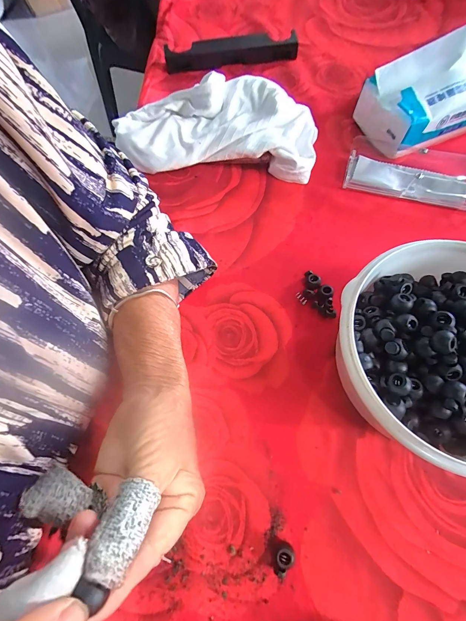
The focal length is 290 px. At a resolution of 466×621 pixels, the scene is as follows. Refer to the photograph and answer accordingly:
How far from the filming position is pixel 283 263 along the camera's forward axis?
30.6 centimetres

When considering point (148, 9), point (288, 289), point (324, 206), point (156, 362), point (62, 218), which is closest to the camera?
point (62, 218)

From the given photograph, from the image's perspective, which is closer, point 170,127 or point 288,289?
point 288,289

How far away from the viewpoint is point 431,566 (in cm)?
19.8

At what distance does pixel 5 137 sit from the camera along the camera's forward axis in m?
0.159

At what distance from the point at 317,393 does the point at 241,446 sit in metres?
0.078

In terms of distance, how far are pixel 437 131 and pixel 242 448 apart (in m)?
0.401

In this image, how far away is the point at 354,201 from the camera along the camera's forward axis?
0.322 metres

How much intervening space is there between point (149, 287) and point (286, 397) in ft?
0.492

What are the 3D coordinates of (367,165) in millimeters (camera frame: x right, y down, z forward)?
(160, -171, 331)

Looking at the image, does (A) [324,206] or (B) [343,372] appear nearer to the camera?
(B) [343,372]

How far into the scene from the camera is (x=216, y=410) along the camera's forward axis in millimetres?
252

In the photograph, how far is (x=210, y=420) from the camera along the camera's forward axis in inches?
9.83

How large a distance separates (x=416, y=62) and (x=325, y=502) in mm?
449

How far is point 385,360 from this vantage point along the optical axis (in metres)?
0.207

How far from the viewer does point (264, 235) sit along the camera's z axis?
320 millimetres

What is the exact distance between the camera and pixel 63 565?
12.5 cm

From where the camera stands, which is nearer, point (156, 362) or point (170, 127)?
point (156, 362)

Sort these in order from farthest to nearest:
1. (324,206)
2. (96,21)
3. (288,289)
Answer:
(96,21) → (324,206) → (288,289)

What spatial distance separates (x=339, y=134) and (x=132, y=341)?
360 mm

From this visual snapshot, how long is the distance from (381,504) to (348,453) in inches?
1.63

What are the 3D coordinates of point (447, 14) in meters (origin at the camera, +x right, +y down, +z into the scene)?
(0.345, -0.472, 0.439)

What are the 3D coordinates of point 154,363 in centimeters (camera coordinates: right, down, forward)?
(-5.9, 4.1, 22.8)
